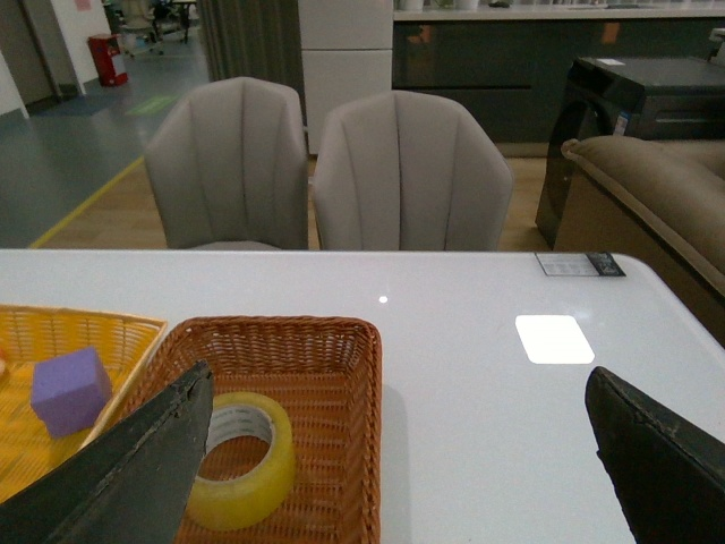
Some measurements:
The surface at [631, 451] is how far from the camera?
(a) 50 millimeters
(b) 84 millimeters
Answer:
(b) 84 millimeters
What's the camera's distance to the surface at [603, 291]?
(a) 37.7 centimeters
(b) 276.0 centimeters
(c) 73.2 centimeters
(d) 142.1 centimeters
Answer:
(c) 73.2 centimeters
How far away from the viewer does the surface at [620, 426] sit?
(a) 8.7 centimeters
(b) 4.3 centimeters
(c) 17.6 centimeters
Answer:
(a) 8.7 centimeters
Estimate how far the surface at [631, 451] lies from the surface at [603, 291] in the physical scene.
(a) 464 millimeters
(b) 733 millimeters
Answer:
(b) 733 millimeters
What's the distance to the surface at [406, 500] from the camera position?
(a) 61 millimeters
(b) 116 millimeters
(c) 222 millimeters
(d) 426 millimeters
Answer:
(d) 426 millimeters
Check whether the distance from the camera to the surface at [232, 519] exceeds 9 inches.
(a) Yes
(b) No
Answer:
(a) Yes
